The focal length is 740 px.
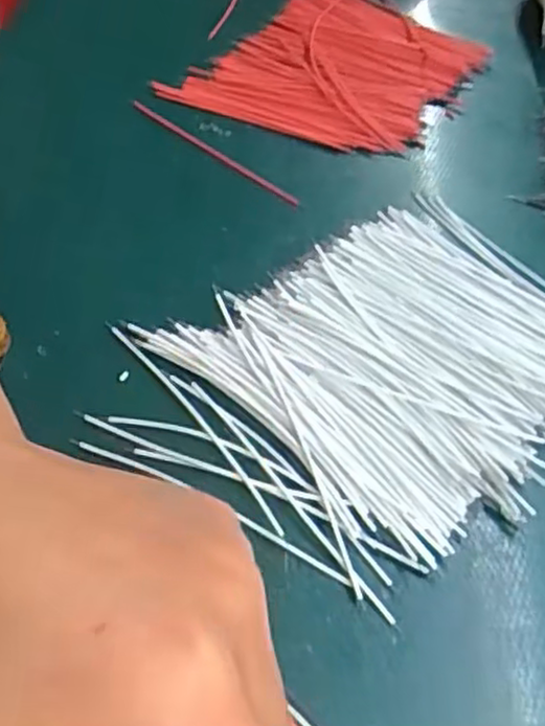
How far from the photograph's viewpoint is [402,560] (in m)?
0.197

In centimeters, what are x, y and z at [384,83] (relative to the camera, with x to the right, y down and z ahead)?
(4.6, -11.5, 29.8)

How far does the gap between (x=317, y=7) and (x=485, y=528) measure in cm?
23.6

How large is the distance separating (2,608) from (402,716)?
0.334 feet

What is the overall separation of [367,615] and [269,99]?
198mm

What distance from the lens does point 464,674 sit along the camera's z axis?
0.611 ft

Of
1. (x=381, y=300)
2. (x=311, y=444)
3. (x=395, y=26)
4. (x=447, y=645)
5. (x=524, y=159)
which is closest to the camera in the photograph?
(x=447, y=645)

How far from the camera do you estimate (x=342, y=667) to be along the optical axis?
0.184 m

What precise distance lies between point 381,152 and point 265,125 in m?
0.047

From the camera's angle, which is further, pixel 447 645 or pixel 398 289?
pixel 398 289

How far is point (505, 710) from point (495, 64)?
0.249m

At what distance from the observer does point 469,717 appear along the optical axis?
0.593 feet

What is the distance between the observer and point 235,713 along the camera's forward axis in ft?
0.390

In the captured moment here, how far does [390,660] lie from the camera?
0.186 m

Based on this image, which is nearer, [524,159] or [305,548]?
[305,548]

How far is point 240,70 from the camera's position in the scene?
301mm

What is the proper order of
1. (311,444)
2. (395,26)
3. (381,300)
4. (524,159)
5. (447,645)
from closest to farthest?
(447,645) → (311,444) → (381,300) → (524,159) → (395,26)

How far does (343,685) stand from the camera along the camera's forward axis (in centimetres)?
18.2

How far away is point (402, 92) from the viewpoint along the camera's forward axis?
0.973 ft

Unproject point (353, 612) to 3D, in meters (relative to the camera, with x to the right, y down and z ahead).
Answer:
(0.019, 0.061, 0.191)

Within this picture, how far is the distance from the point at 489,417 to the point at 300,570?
0.067 metres

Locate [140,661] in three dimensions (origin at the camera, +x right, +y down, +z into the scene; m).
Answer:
(-0.020, 0.044, 0.114)
